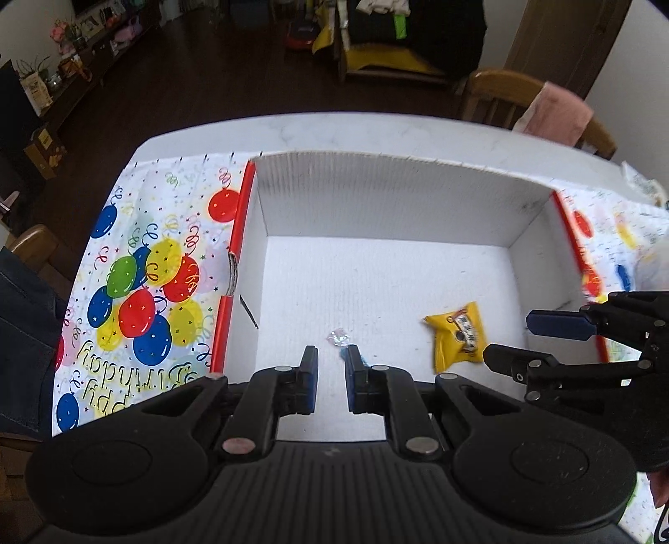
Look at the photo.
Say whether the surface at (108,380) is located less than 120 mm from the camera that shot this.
no
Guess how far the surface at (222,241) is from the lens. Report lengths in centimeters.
around 31.5 cm
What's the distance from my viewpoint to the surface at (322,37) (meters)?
around 1.428 m
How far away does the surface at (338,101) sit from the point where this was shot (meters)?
around 1.577 m
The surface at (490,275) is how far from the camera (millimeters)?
around 309 mm
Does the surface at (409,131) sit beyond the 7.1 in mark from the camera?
yes
